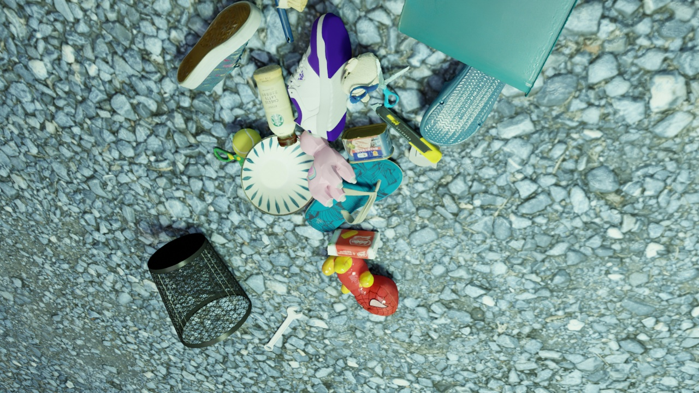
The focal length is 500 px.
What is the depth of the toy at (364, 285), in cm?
125.0
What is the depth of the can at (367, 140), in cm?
102.7
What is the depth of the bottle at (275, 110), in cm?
101.6
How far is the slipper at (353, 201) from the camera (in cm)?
113.2
